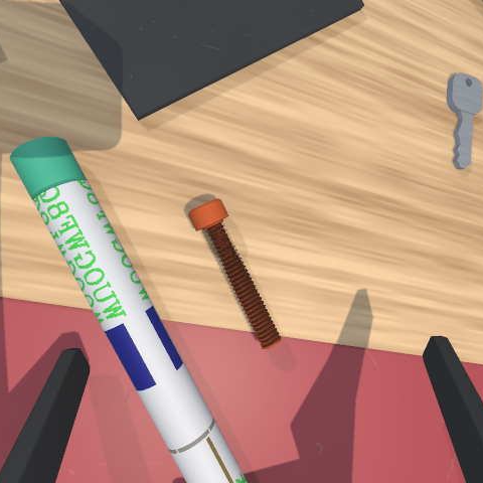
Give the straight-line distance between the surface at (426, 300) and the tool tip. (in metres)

I'd put it at 0.086 metres.

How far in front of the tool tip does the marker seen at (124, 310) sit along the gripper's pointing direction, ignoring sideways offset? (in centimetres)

0.6 centimetres in the pointing direction.

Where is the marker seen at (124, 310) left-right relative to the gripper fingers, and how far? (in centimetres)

Approximately 3.9 centimetres left.

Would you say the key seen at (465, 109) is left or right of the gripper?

Right!

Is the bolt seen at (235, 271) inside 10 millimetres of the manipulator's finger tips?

nope

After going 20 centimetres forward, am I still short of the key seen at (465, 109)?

nope

